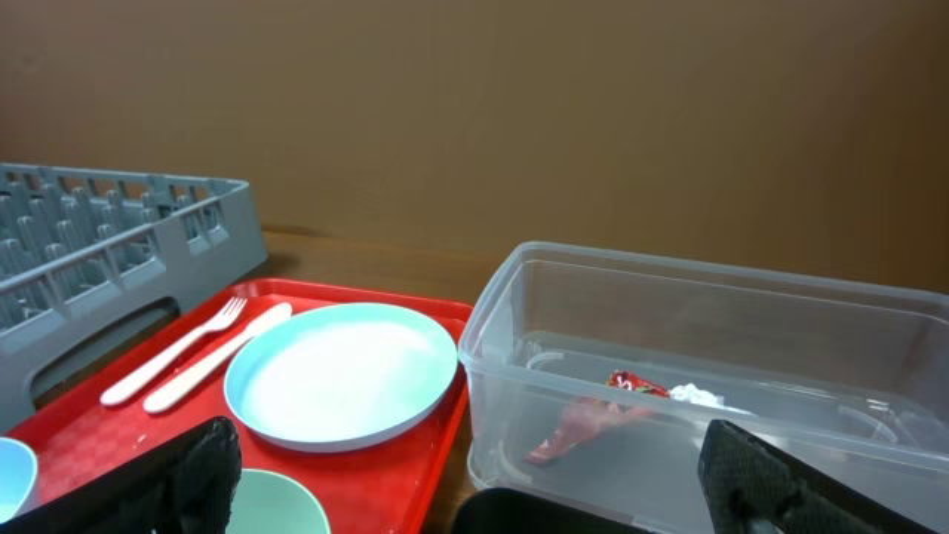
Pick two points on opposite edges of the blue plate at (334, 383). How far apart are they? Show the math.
Real span: about 17.6 cm
Opposite edges: (226, 378), (452, 378)
Apparent span = 452 - 226 = 226 px
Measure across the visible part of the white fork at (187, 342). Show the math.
Real span: about 15.4 cm
Opposite edges: (104, 404), (245, 301)
Apparent span = sqrt((245 - 104)^2 + (404 - 301)^2) = 175 px
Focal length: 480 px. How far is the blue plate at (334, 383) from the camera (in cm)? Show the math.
Distance = focal length * real span / apparent span = 480 * 17.6 / 226 = 37.4 cm
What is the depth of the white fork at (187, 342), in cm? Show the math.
Distance = focal length * real span / apparent span = 480 * 15.4 / 175 = 42.2 cm
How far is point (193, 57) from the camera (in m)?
0.642
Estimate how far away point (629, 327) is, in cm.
40.8
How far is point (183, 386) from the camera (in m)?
0.380
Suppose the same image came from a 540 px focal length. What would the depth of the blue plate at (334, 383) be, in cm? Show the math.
Distance = focal length * real span / apparent span = 540 * 17.6 / 226 = 42.1 cm
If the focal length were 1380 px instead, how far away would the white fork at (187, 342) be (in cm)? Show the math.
Distance = focal length * real span / apparent span = 1380 * 15.4 / 175 = 121.4 cm
